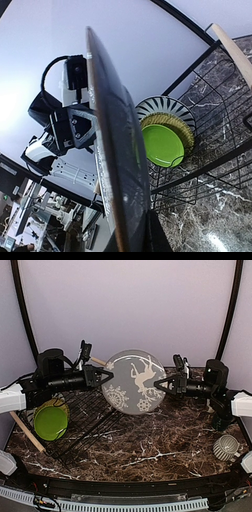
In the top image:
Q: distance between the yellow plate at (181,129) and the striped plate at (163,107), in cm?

About 8.4 cm.

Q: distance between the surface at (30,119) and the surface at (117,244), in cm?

About 81.3 cm.

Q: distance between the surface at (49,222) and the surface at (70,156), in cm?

About 317.6 cm.

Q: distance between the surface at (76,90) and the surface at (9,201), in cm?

About 518.3 cm.

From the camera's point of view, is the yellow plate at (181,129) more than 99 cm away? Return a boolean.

False

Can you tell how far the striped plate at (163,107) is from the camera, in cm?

Depth: 51.0 cm.

